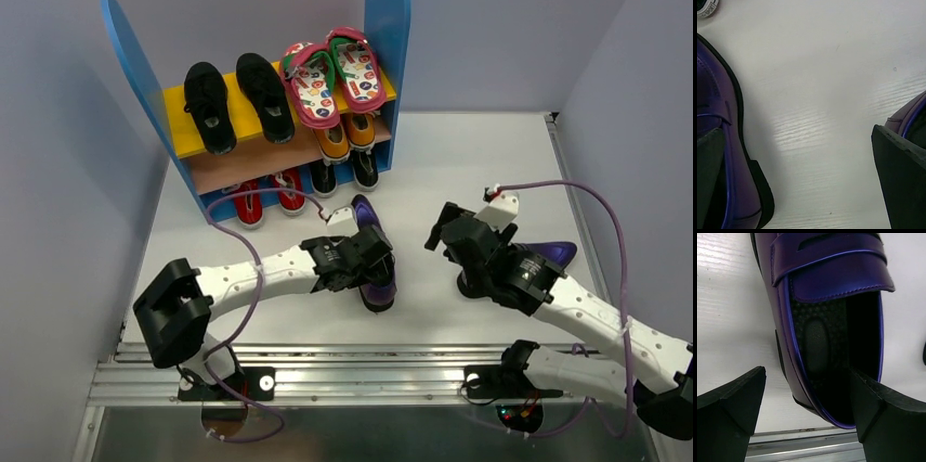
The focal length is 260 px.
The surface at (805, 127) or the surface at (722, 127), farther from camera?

surface at (805, 127)

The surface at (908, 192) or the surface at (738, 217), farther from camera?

surface at (738, 217)

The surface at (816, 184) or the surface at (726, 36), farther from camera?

surface at (726, 36)

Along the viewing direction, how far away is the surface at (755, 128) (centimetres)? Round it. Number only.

37

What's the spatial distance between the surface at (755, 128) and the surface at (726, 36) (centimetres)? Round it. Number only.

16

